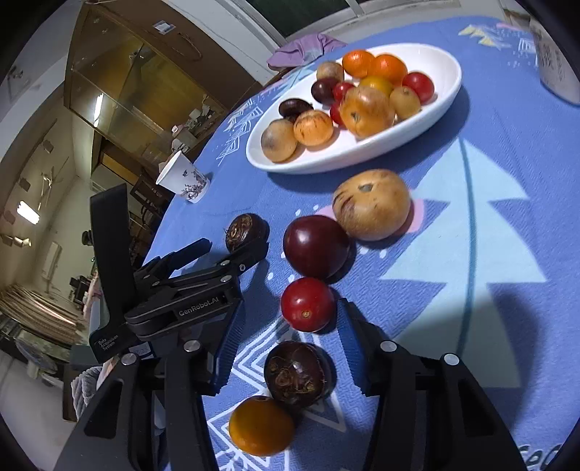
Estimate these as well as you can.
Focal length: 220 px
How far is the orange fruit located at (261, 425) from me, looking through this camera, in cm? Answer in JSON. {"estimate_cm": 8.7}
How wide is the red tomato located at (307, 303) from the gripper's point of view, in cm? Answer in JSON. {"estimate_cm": 3.0}
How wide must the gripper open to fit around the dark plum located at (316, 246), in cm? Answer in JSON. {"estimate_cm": 4.0}
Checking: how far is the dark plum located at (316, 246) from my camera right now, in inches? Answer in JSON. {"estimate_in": 4.8}
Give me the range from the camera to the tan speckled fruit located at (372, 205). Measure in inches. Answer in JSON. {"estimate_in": 4.3}
